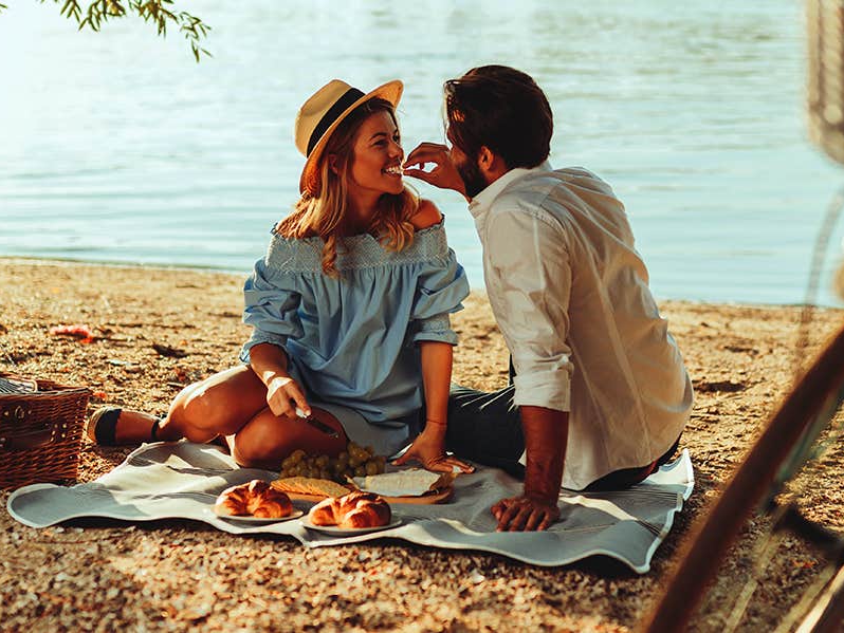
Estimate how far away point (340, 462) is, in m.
3.859
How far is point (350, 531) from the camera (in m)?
3.334
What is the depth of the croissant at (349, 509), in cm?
340.0
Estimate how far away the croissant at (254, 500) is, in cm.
349.0
